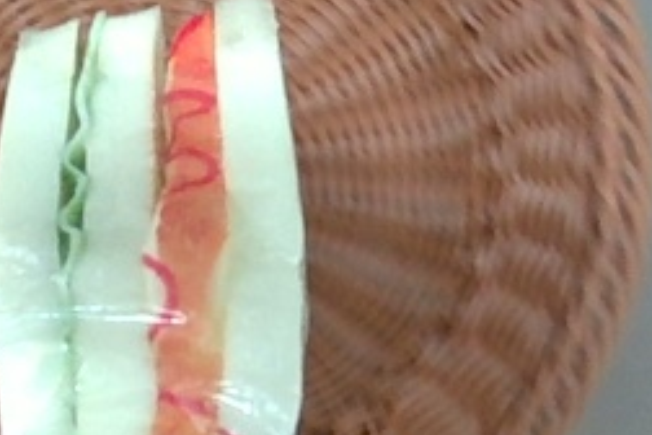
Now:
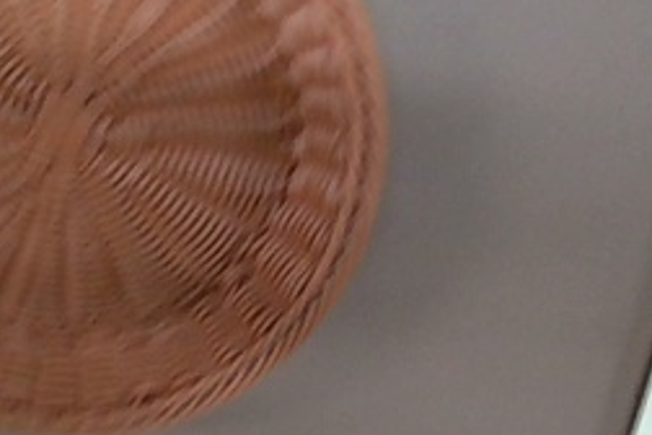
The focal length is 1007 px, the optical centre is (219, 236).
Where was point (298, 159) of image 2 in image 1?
[482, 277]
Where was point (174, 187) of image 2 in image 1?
hidden
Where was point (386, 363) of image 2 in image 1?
out of view
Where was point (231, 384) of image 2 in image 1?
out of view
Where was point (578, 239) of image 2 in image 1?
out of view
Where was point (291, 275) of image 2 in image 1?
out of view
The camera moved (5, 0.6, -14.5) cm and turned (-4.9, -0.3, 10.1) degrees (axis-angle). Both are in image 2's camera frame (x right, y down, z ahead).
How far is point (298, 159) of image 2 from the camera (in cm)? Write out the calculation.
Match in image 1: (482, 277)
Lens distortion: small
With the camera's turn undone = (482, 277) rotated by (4.9, 0.3, -10.1) degrees = (484, 144)
Parallax in x = 484 - 298 = 186 px
Pixels from centre = 484 - 219 = 265 px
Depth = (focal length * move right - pixels from centre * move ahead) / parallax = (1007 * 5 - 265 * (-14.5)) / 186 = (5035 - (-3842.5)) / 186 = 8877.5 / 186 = 47.7 cm
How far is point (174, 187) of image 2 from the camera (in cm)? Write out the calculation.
Match in image 1: hidden, so can't triangulate
Estimated depth ~ 49.4 cm
